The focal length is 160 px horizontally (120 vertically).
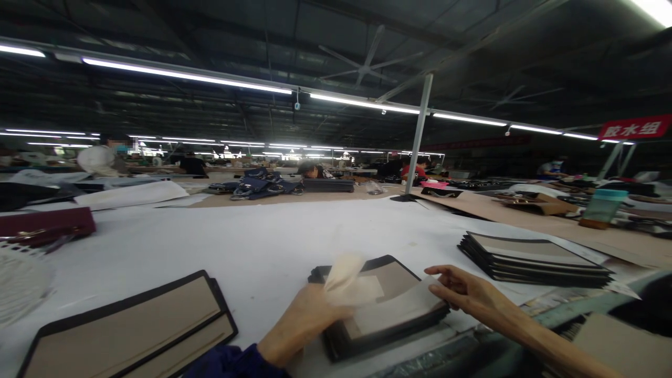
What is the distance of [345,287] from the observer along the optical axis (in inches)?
9.69

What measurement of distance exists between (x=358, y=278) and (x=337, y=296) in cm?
4.4

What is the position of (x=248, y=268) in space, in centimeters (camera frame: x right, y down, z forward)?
(-19.8, 24.1, 38.2)

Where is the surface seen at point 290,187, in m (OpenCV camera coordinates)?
(-0.348, -0.040, 1.327)

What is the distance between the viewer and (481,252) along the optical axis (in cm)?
42.2

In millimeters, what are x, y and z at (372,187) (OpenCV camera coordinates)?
(354, -47, 1474)

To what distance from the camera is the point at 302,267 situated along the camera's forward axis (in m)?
0.403

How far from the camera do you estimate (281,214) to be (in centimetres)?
80.5

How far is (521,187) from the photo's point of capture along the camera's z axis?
5.127 feet

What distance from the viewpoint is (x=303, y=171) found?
1822mm

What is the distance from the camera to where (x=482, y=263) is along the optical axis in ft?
1.342

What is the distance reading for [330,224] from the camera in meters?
0.695

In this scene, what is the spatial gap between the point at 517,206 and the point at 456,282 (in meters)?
1.090

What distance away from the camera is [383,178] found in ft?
7.881

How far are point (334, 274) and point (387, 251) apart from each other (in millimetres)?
298

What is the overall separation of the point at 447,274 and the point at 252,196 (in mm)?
1130
